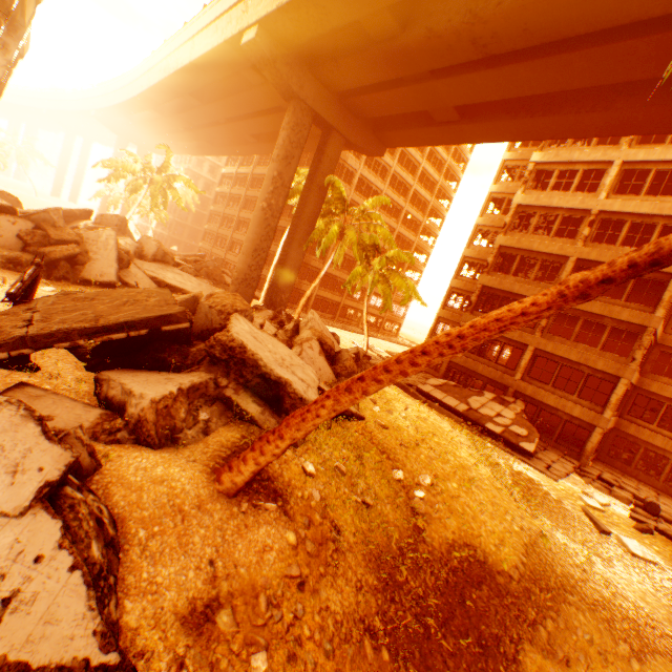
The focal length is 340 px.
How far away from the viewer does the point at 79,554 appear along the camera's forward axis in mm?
3346

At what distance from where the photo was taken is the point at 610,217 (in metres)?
20.1

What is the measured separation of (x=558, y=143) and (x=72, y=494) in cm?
3258

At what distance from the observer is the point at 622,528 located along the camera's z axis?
13.4 m

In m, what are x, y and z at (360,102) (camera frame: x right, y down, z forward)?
(1.53, -14.47, 20.81)

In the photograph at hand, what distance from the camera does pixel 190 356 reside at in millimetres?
8578

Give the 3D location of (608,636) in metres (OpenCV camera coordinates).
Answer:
(6.91, 7.62, 8.52)

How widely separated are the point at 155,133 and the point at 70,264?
45.0m

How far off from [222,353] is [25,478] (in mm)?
4326

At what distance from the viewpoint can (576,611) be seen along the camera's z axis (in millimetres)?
8766

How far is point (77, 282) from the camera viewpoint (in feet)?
48.2

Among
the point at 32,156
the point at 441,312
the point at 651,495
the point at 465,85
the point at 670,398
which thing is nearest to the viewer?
the point at 465,85

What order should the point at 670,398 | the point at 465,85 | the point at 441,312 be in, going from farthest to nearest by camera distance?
the point at 441,312
the point at 670,398
the point at 465,85

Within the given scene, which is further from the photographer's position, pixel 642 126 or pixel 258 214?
pixel 258 214

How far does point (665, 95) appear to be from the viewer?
13195 millimetres

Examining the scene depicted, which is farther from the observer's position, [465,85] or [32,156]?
[32,156]

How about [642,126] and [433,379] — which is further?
[433,379]

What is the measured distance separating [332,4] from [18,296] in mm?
16591

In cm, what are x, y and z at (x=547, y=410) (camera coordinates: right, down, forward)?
(1306, 457, 2073)

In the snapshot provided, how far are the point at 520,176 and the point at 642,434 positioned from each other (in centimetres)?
2438

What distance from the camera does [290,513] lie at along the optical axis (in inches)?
235

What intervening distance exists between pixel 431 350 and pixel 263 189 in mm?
20433

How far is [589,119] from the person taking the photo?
15281mm
